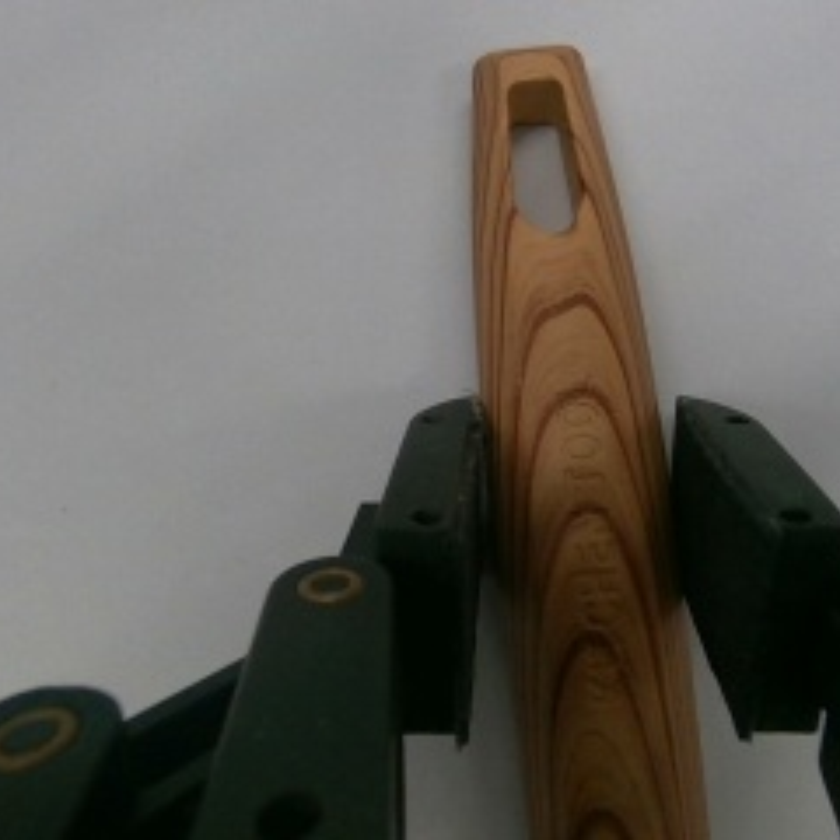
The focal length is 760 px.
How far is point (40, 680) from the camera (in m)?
0.106
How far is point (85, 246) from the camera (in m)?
0.111
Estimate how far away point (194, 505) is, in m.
0.108
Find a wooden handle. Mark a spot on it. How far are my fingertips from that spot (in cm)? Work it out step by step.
Where the fingertips would meet: pixel (569, 463), depth ≈ 11.2 cm
Wooden handle: pixel (607, 701), depth ≈ 8.3 cm
Forward = object depth - fingertip depth = 8.3 - 11.2 = -2.9 cm
Right of the fingertips ≈ 0.1 cm
Down from the fingertips ≈ 2.4 cm
Straight-line distance = √(forward² + right² + down²) = √((-2.9)² + 0.1² + 2.4²) = 3.8 cm
